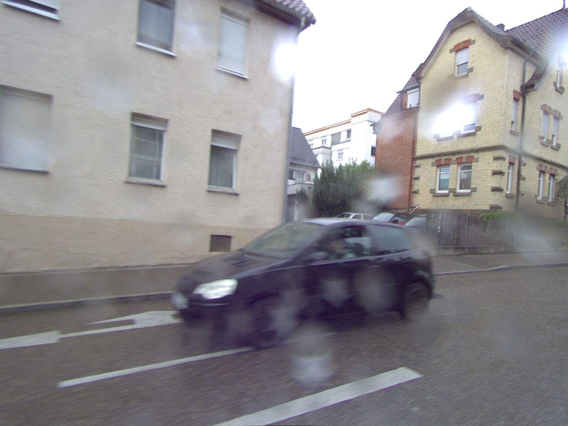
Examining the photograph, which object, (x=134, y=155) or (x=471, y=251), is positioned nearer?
(x=134, y=155)

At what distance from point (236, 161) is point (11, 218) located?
16.4ft

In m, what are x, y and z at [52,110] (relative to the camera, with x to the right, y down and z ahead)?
(-4.69, -1.99, 7.14)

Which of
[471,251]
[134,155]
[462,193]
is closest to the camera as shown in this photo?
[134,155]

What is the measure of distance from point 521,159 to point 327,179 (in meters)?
10.1

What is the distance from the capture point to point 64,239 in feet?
23.8

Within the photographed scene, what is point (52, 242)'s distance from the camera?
282 inches

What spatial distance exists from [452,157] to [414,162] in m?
2.41

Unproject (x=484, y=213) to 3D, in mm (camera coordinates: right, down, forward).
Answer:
(8892, 15, 15424)

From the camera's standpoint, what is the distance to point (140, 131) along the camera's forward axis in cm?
852

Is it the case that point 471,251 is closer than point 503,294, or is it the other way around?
point 503,294

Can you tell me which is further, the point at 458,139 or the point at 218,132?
the point at 458,139

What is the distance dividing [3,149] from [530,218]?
21.7 metres

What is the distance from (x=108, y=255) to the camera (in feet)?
25.3

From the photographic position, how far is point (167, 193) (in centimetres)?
838

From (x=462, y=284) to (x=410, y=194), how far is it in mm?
13756

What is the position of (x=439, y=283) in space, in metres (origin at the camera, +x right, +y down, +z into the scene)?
(2.40, 1.05, 5.35)

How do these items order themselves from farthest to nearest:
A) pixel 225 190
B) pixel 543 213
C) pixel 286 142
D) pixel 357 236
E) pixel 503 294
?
pixel 543 213
pixel 286 142
pixel 225 190
pixel 503 294
pixel 357 236

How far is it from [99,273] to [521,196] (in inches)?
761

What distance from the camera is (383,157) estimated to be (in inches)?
903

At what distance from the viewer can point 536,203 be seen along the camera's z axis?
18.9 metres

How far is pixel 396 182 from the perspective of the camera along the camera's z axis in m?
21.9

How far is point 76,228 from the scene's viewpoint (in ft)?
24.3
